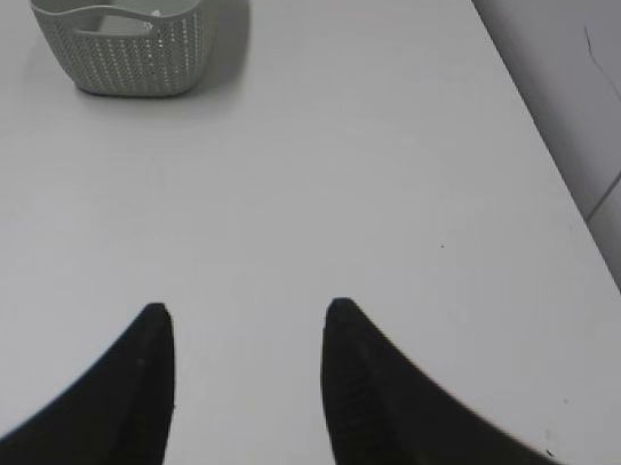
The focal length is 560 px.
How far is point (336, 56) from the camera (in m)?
0.554
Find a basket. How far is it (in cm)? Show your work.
Location: (152, 42)
Edge pixels: (45, 35), (214, 35)
Span in pixels = 214 - 45 = 169 px
True span ≈ 14.0 cm
Depth = focal length * true span / span in pixels = 560 * 14.0 / 169 = 46.4 cm
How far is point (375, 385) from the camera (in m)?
0.085
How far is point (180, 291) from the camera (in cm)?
39.0
